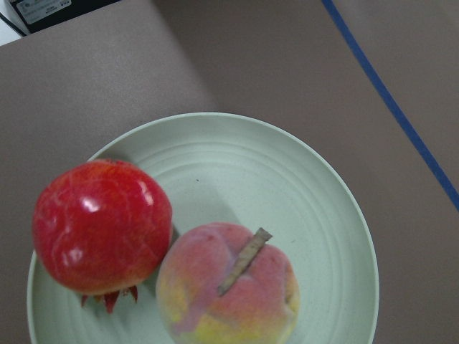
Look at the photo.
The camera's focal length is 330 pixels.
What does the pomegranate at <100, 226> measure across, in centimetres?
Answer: Close to 7.5 cm.
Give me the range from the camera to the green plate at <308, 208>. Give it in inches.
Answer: Depth: 10.1 in.
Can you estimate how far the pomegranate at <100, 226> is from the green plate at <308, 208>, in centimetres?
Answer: Just about 15.4 cm.
